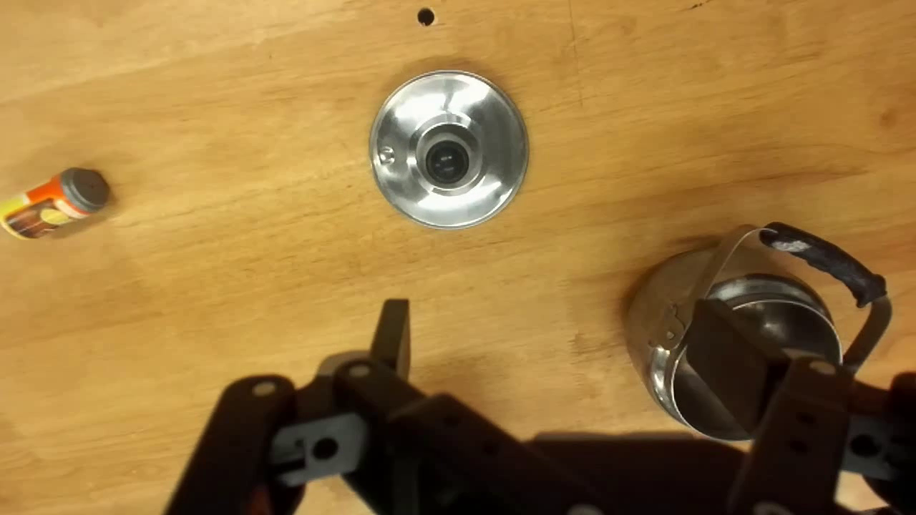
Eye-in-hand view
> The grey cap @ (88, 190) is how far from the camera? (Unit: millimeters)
311 mm
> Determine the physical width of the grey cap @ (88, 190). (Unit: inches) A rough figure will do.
1 in
